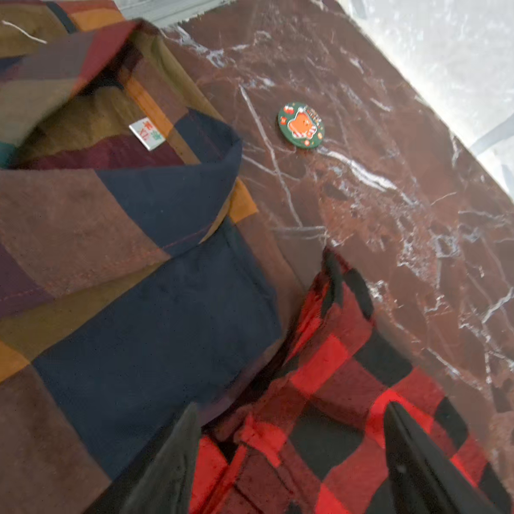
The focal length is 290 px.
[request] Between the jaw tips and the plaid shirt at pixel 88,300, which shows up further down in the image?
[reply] the jaw tips
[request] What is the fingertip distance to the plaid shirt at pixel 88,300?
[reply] 11.8 centimeters
